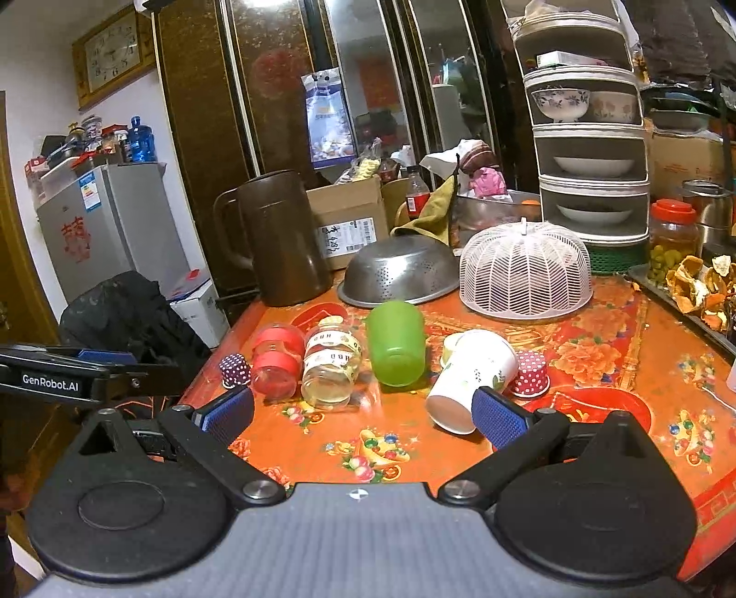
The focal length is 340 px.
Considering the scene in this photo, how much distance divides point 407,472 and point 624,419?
233 mm

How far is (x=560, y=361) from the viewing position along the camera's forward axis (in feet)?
1.147

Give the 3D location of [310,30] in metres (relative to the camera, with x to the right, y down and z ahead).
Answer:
(-0.198, -1.027, 0.953)

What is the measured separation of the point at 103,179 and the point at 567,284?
1604mm

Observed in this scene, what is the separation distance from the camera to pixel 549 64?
40.3cm

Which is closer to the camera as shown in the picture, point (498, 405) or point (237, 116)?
point (498, 405)

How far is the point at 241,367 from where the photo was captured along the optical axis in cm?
43.8

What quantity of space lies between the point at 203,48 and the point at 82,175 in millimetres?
739

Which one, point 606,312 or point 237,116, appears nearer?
point 606,312

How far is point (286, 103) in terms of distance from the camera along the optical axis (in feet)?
3.510

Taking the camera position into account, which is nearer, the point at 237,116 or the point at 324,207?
the point at 324,207

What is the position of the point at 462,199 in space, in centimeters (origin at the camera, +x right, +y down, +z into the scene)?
(22.4, -24.6, 73.5)

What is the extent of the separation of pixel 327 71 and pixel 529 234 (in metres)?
1.001

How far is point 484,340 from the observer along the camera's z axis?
303 mm

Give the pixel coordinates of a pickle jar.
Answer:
(672,239)

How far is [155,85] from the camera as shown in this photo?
1.381 m

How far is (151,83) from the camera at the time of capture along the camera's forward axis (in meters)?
1.369

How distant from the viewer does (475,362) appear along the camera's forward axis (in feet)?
0.946
